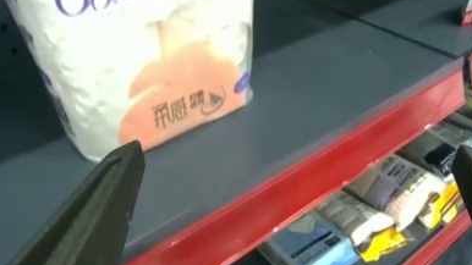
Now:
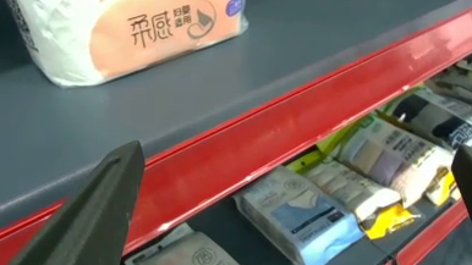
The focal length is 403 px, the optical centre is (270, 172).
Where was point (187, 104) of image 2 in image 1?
[202, 183]
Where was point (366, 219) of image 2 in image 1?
[361, 242]
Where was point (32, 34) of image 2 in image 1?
[71, 124]
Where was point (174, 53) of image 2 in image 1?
[189, 127]
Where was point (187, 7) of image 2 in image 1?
[201, 92]
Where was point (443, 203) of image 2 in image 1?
[434, 226]
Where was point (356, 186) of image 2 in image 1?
[352, 210]
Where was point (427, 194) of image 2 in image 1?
[419, 218]
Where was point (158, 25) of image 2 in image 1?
[176, 109]
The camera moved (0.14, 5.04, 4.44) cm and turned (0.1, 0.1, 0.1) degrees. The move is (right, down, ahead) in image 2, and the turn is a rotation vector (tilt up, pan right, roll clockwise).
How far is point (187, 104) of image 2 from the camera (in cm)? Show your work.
Match in image 1: (202, 183)
Lens distortion: small
Without the rotation = (202, 183) rotated by (-0.1, -0.1, -0.1) degrees = (201, 184)
Parallax in y = 184 − 104 = 80 px
Pixels from centre = 184 − 172 = 12 px
Depth = (focal length × move down − pixels from centre × move ahead) / parallax = (403 × 5.04 − 12 × 4.44) / 80 = (2031.12 − 53.28) / 80 = 1977.84 / 80 = 24.7 cm
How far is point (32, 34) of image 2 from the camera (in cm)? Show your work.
Match in image 1: (71, 124)
Lens distortion: small
Without the rotation = (71, 124) rotated by (-0.1, -0.1, -0.1) degrees = (70, 125)
Parallax in y = 125 − 34 = 91 px
Pixels from centre = 125 − 172 = -47 px
Depth = (focal length × move down − pixels from centre × move ahead) / parallax = (403 × 5.04 − (-47) × 4.44) / 91 = (2031.12 − (-208.68)) / 91 = 2239.8 / 91 = 24.6 cm
